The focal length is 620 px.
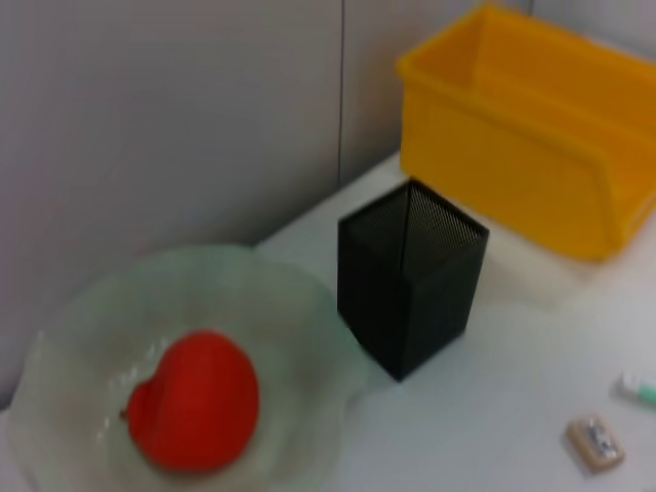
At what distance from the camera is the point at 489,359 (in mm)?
465

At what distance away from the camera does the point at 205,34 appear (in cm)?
42.2

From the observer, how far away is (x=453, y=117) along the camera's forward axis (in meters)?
0.512

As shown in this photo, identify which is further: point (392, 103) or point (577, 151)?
point (392, 103)

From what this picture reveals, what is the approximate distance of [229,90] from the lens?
0.463 m

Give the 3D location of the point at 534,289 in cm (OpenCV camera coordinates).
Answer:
(17.4, 3.3, 51.0)

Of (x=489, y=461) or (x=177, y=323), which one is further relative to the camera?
(x=177, y=323)

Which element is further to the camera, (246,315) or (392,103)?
(392,103)

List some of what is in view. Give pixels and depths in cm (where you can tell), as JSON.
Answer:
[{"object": "fruit plate", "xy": [309, 319], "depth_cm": 44.2}, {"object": "black square mesh pen holder", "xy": [410, 278]}, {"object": "trash can", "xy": [513, 154], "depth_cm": 49.3}]

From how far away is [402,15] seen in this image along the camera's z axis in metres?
0.578

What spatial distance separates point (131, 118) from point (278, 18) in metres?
0.135

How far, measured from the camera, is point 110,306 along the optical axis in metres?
0.438

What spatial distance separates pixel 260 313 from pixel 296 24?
0.728 feet

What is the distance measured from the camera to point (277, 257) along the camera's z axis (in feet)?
1.751

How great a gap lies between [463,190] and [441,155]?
0.126ft

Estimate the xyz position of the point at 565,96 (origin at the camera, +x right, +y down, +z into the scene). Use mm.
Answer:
(220, -137, 568)

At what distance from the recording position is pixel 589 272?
52.3cm

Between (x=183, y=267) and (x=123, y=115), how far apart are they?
115mm
